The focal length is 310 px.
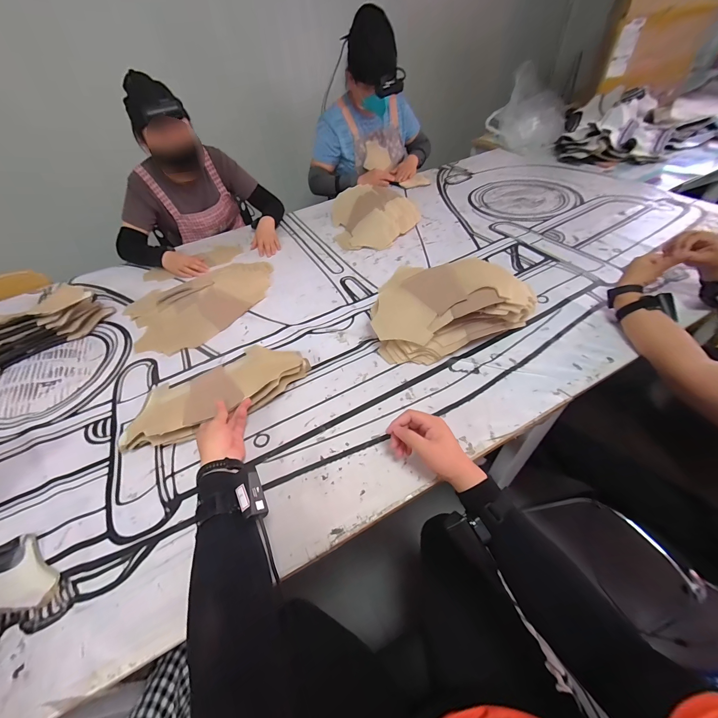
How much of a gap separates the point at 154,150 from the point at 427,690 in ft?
4.95

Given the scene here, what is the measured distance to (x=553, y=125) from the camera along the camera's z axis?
1.19 meters

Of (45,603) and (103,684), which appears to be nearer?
(103,684)

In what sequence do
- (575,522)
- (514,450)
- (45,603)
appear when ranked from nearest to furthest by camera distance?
(45,603) → (514,450) → (575,522)

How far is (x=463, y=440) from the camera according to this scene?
54.4cm

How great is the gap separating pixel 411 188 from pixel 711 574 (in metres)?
1.35

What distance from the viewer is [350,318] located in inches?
30.69

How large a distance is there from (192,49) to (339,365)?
153.6 cm

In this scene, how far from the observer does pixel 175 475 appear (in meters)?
0.55

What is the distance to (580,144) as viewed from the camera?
3.321ft

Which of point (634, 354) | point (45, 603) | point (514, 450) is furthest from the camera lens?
point (514, 450)

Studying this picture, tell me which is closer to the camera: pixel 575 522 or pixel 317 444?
pixel 317 444

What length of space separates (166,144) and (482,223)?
100.5cm

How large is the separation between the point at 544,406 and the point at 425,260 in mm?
524

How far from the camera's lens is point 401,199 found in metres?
1.00

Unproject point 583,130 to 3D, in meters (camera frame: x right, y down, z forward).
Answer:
(0.749, -0.762, 1.023)

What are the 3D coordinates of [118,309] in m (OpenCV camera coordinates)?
(-0.691, -0.141, 0.882)

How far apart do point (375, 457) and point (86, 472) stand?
0.54 m

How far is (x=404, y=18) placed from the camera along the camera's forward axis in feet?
5.45

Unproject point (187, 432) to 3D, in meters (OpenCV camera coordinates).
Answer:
(-0.320, 0.138, 0.573)

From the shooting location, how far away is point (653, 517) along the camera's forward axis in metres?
0.66

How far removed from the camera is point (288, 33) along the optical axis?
57.65 inches

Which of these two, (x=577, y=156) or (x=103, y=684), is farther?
(x=577, y=156)
